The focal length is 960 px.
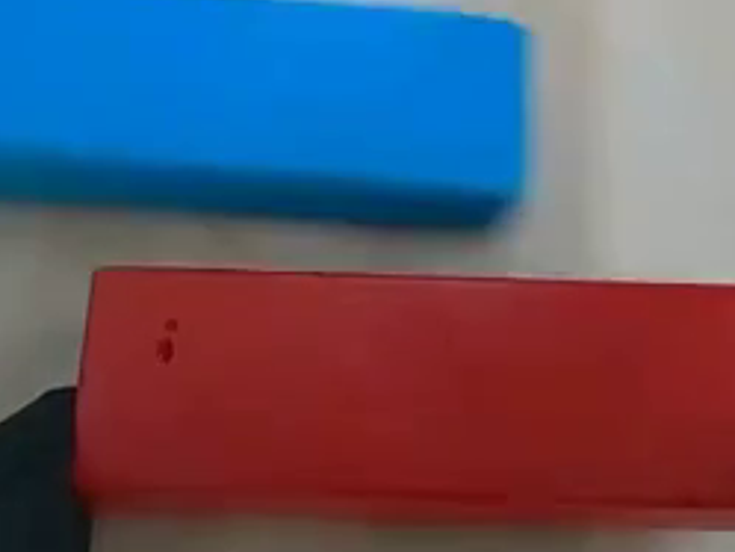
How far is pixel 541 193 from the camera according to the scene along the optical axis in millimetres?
128

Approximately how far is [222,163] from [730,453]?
0.062 metres

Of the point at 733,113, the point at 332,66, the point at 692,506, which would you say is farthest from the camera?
the point at 733,113

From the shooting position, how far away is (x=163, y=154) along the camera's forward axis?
0.108 metres

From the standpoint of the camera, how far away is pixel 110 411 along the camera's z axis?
95 mm

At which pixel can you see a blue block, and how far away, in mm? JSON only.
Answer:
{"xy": [205, 95], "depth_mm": 111}

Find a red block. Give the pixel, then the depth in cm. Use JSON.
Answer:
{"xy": [441, 394], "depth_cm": 9.5}

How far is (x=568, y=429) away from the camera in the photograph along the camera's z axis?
94 mm

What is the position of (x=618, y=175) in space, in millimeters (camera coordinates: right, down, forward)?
(34, -14, 130)

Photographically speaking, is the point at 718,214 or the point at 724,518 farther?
the point at 718,214

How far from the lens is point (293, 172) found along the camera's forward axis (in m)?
0.110

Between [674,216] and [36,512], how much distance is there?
0.087m

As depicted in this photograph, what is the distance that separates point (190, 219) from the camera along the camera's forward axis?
121 mm

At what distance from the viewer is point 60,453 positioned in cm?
9.1

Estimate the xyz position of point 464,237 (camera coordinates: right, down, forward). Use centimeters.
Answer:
(1.2, -0.5, 12.4)

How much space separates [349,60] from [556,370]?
0.045 metres

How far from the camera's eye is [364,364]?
96 millimetres

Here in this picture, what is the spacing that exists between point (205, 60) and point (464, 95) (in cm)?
3.1

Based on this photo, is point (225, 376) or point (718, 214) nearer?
point (225, 376)
